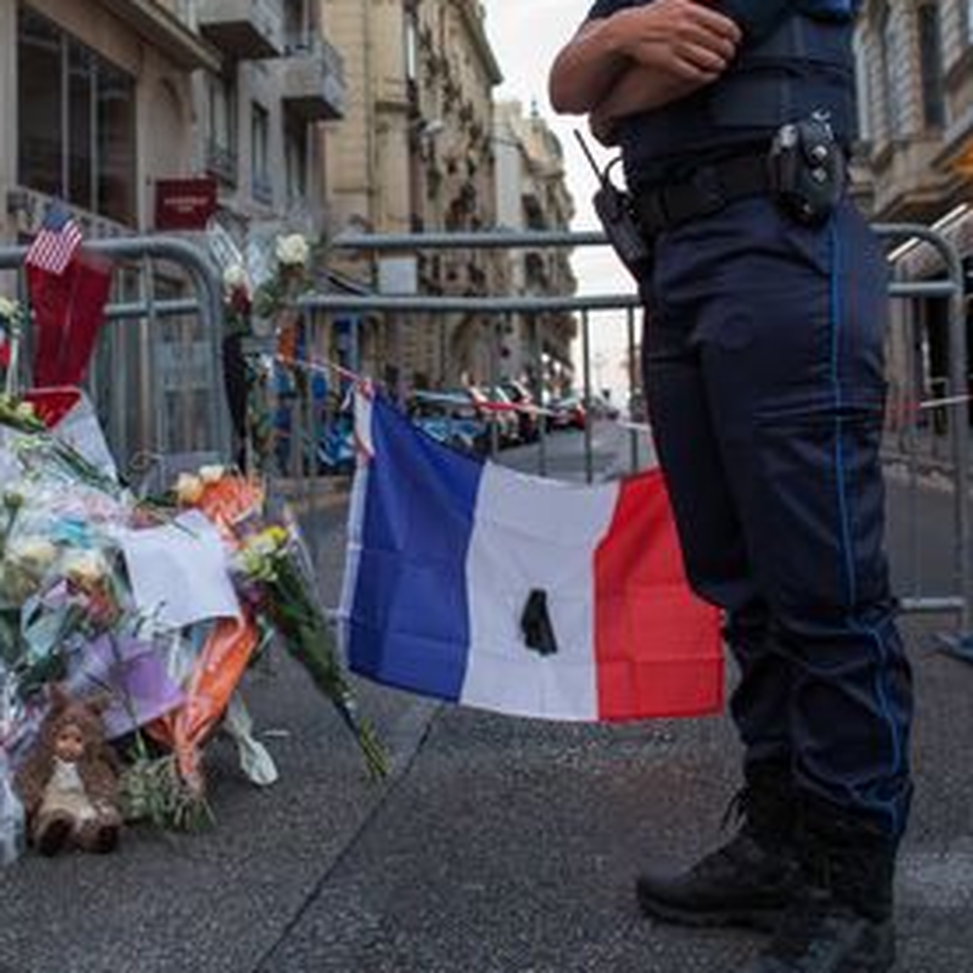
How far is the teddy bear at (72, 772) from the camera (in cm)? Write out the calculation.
Edges: (62, 688), (77, 849)
True span ≈ 32.9 cm
Apparent span = √((77 − 62)² + (849 − 688)²) = 162 px
Focal length ≈ 1590 px
Distance from the camera = focal length × true span ÷ apparent span = 1590 × 32.9 ÷ 162 = 322.9 cm
